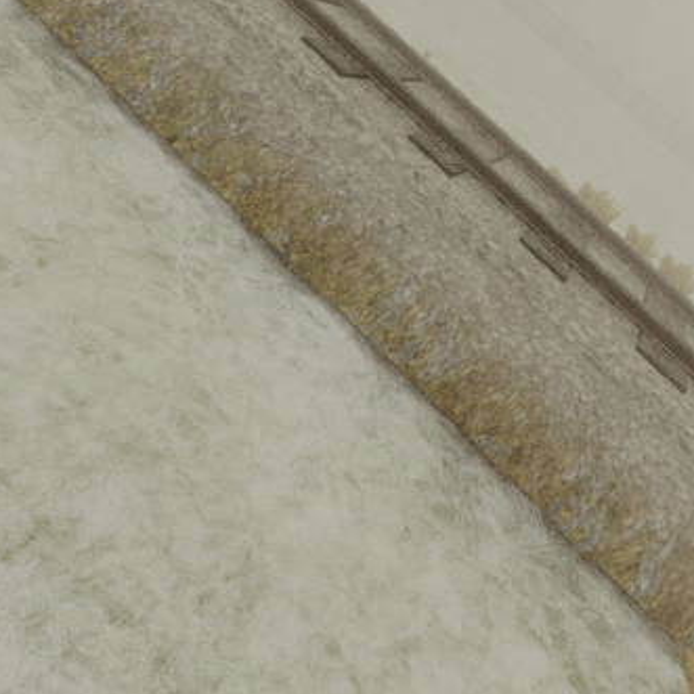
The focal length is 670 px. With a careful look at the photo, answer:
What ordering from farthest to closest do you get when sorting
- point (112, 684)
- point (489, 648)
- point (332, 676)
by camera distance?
point (489, 648) → point (332, 676) → point (112, 684)

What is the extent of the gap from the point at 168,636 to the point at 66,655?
1.41 feet

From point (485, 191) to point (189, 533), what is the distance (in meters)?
3.99

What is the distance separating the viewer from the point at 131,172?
198 inches

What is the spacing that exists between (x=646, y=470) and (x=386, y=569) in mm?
1962

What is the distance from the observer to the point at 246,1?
6.04 m

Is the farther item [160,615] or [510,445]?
[510,445]

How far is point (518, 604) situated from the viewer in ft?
15.0

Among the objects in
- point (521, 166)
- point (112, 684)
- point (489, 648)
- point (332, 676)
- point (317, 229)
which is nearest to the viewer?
point (112, 684)

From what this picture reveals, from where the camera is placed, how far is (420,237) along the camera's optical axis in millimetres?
5148

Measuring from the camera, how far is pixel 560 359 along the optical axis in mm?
5082

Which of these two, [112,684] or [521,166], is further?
[521,166]

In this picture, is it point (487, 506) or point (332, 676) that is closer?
point (332, 676)

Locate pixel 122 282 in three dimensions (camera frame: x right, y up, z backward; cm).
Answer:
(-145, 48, -478)

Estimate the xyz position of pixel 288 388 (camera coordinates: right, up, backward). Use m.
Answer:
(-0.36, -0.24, -4.77)

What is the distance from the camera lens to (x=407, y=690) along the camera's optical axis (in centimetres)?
401

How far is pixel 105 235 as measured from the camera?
4.88 metres

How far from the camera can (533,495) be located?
4684 millimetres

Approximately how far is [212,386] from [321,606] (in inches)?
58.6

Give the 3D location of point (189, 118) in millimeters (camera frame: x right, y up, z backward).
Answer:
(-1161, 1743, -5084)

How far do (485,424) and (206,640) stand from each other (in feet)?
6.95

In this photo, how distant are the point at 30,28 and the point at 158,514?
3793 millimetres

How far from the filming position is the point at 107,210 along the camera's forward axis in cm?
493
